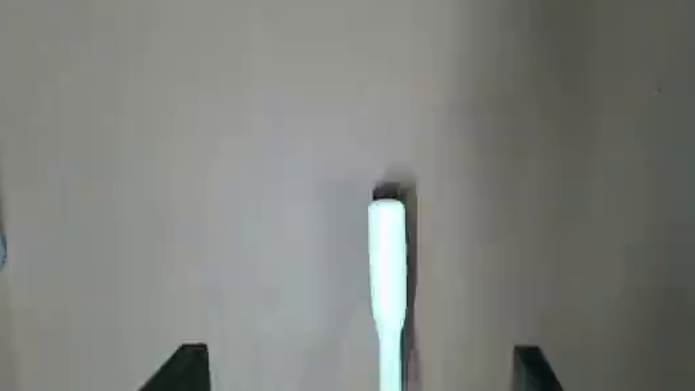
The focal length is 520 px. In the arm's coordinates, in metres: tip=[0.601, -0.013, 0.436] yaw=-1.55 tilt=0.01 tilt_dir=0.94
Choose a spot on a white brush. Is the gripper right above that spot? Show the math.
White brush: at (387, 236)
Going straight down, the gripper lands at: (394, 186)
Offset right in the picture ~ -0.007 m
Offset up in the picture ~ -0.048 m
Picture right, in the arm's axes = (cos(yaw), sin(yaw)) = (cos(-1.55), sin(-1.55)) = (0.021, -1.000)
Picture up, in the arm's axes = (-sin(yaw), cos(yaw)) = (1.000, 0.021)
Move = offset right * picture right + offset up * picture up = -0.007 * (0.021, -1.000) + (-0.048) * (1.000, 0.021) = (-0.048, 0.006) m
Target = tip + move = (0.601, -0.013) + (-0.048, 0.006) = (0.553, -0.007) m
Length of the move = sqrt((-0.048)**2 + 0.006**2) = 0.048 m
Lined up (within 0.02 m)? 0.048 >= 0.02, so no
